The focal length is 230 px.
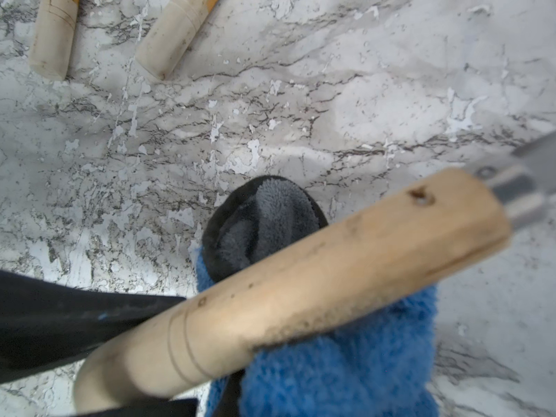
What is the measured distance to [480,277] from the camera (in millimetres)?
135

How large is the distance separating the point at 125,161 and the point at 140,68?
7.4 centimetres

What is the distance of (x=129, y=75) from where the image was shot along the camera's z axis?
18.8 centimetres

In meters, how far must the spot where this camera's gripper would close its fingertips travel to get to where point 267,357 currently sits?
0.035

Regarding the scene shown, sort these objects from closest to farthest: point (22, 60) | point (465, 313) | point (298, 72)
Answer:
point (465, 313), point (298, 72), point (22, 60)

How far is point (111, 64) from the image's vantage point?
0.630 ft

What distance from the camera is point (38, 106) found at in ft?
0.662

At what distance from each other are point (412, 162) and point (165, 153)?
171 millimetres

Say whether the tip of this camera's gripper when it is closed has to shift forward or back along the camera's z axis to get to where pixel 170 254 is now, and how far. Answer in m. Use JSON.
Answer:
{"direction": "forward", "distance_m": 0.071}

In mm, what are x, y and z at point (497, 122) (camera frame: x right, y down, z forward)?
(126, -46, 141)

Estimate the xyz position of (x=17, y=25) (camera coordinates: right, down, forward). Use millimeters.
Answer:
(-261, -170, 216)

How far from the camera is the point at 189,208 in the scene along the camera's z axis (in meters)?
0.167

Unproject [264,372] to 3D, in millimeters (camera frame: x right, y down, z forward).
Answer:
(-4, 41, 62)

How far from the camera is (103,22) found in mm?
198

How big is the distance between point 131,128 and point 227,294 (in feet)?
0.579

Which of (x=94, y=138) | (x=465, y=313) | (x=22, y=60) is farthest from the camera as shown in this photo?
(x=22, y=60)

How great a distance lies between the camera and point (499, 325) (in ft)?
0.431

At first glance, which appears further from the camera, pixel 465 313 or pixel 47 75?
pixel 47 75

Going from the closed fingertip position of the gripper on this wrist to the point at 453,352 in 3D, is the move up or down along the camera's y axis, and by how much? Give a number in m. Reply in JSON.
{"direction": "down", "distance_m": 0.024}

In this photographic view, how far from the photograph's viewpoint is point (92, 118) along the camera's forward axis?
0.623 feet

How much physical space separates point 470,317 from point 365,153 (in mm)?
103

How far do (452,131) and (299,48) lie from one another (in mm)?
110

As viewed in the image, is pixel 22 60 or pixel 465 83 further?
pixel 22 60

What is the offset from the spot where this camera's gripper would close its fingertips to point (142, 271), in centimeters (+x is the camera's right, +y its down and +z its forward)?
(-9.7, -0.6, 7.3)

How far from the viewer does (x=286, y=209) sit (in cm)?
11.2

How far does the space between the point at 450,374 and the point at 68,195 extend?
291 mm

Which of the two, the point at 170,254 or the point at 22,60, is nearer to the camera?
the point at 170,254
